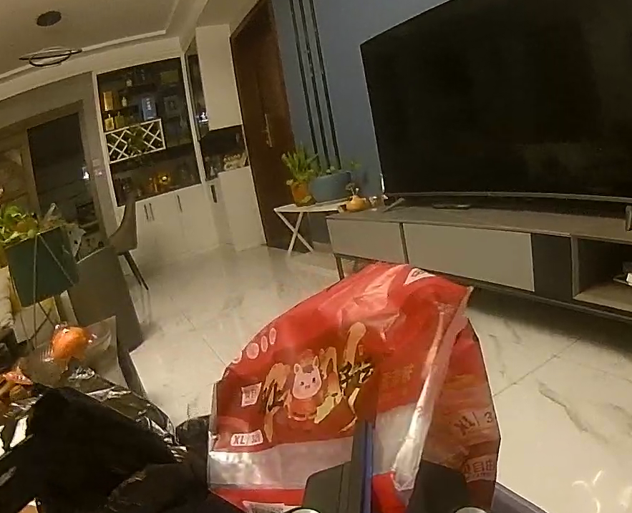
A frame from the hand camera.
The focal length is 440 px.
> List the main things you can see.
Red bag, TV, TV cabinet, potted plants, orange fruit, black plastic, door, display shelves
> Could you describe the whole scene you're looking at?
I'm in a living room with a shiny pale marble floor, a blue wall and a large switched-off TV above a long low cabinet. A red plastic bag with a cartoon animal on it is right in front of me, with black plastic and an orange fruit off to the left. Further back there are potted plants, a brown door and white cabinets with dark display shelves.
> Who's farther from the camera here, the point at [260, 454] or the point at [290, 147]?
The point at [290, 147]
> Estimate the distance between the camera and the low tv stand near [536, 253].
1.19 m
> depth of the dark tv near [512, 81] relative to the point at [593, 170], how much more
0.20 m
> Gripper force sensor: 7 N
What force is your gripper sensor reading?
7 N
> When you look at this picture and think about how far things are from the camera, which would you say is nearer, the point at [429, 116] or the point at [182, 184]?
The point at [429, 116]
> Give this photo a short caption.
A bright red plastic bag held up in a living room with a marble floor and a big TV.
